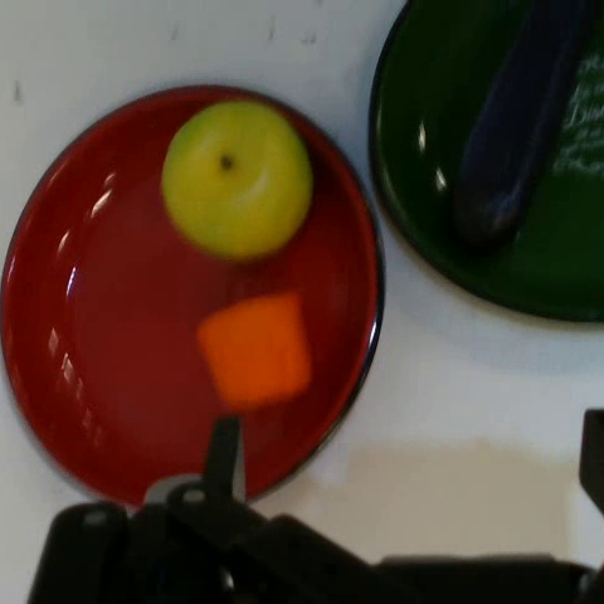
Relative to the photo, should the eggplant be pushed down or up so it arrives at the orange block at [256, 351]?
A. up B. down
B. down

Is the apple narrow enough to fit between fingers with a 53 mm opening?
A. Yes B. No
B. No

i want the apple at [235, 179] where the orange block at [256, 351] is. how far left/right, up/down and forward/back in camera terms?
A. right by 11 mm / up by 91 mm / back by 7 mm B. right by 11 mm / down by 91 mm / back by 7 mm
B. right by 11 mm / down by 91 mm / back by 7 mm

